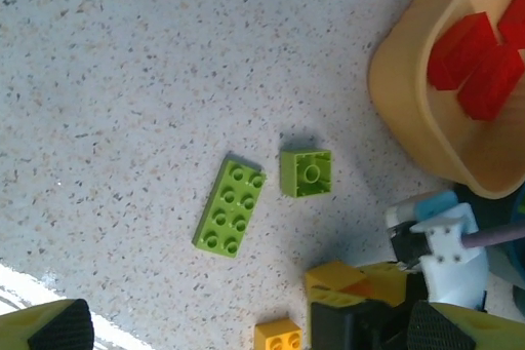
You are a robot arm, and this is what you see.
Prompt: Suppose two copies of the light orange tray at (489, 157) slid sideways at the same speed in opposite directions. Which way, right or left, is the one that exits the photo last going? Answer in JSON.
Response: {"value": "left"}

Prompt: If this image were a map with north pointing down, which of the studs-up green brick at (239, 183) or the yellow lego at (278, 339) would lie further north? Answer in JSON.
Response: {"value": "the yellow lego"}

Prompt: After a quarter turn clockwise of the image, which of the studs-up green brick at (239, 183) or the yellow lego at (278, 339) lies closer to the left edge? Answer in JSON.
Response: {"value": "the yellow lego"}

